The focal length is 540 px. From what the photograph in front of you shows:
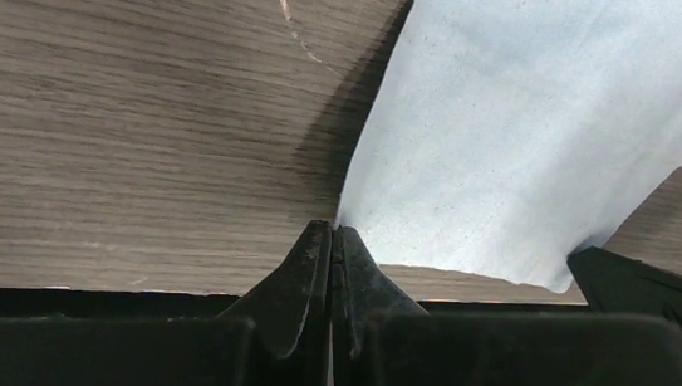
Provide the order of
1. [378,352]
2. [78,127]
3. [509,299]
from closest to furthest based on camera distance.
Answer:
[378,352] < [78,127] < [509,299]

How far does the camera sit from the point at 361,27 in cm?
12.8

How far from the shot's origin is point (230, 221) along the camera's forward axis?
0.154 metres

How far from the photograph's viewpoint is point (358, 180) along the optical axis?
158 millimetres

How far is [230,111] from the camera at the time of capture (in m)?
0.132

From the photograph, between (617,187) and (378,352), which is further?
(617,187)

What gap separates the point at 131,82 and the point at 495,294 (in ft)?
0.534

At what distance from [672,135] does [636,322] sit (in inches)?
7.30

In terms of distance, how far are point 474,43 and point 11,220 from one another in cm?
12.5

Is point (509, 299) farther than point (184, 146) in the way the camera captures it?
Yes

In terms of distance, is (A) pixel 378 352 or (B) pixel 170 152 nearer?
(A) pixel 378 352

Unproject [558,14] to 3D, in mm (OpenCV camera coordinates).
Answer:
(58, -48, 143)

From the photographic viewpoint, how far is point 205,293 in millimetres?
169

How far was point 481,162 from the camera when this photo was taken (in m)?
0.170

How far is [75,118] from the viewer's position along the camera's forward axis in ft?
0.396

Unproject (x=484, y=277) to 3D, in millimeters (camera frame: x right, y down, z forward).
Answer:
(55, 32, 211)

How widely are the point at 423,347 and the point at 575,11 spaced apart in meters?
0.138

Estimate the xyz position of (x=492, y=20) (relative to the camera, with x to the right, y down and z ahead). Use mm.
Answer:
(39, -44, 138)

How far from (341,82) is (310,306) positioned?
66mm

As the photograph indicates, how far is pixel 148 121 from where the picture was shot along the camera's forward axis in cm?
12.7

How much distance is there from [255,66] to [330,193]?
4.7 centimetres

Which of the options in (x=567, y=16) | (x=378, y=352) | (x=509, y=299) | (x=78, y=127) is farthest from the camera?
(x=509, y=299)

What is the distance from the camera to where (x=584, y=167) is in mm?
186
